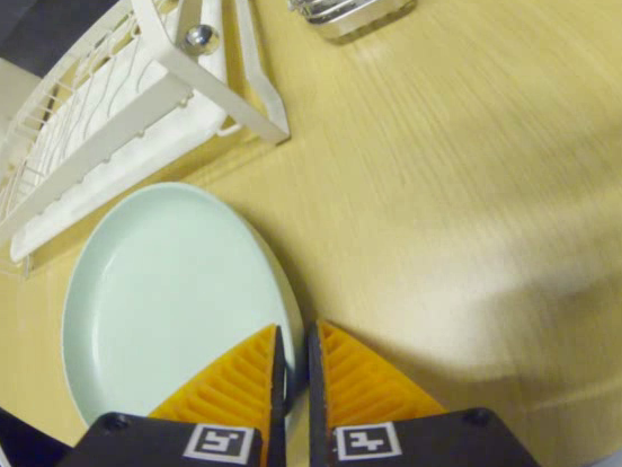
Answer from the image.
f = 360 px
What's the z-distance of the pale green plate @ (163, 299) from the camera? Tell me briefly.
Roughly 20.1 cm.
distance camera the spot at pixel (59, 371)
Tell me briefly.
Estimated at 26.3 cm.
What's the distance to the wooden table @ (524, 107) from the camera position? Tell me briefly.
13.4 cm, roughly.
What is the depth value of the spot at pixel (416, 257)? Tell me briefly.
That's 14.5 cm.
What's the depth of the spot at pixel (116, 406) in this frame? Tell me briefly.
Around 19.5 cm.
How far is the spot at pixel (131, 335) from where the picture was taken? Tell me briefly.
Depth: 20.9 cm.
Camera-to-spot at pixel (392, 274) range? Tell me briefly.
I'd say 14.9 cm.
